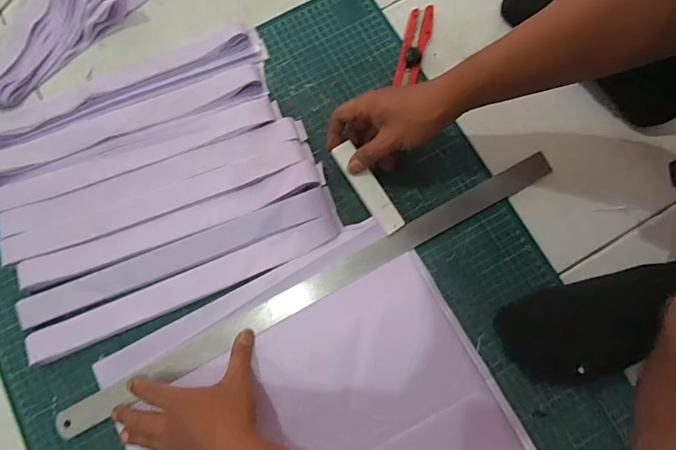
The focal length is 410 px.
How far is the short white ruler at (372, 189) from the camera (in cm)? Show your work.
Opposite edges: (339, 145), (396, 231)
Physical span ≈ 11.9 cm
Span in the image = sqrt((396 - 339)^2 + (231 - 145)^2) = 103 px
Distance from the camera = focal length * physical span / span in the image = 410 * 11.9 / 103 = 47.4 cm
